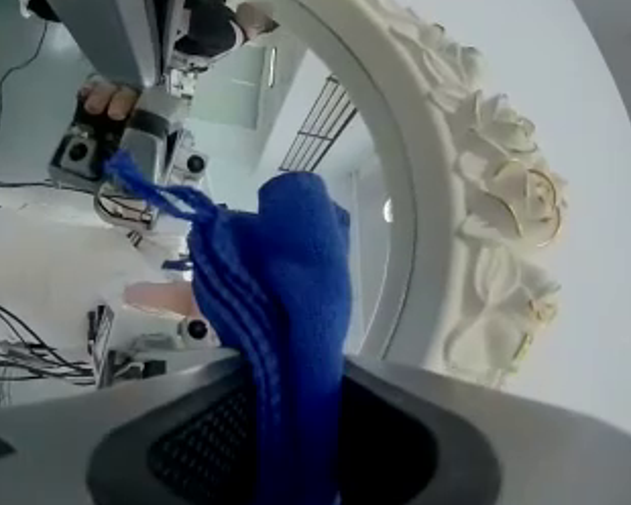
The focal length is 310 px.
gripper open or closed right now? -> Closed on something
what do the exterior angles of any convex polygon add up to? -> 360 degrees
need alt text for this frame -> A gripper holds a blue cloth up to a round mirror with a white frame decorated with roses.
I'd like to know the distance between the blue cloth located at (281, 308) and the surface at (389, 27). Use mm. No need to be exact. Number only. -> 198
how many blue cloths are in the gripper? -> Just one
